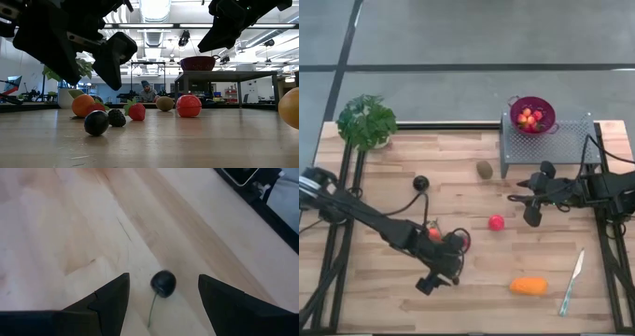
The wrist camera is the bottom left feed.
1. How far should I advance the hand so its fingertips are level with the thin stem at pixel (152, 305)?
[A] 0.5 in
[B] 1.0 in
[B] 1.0 in
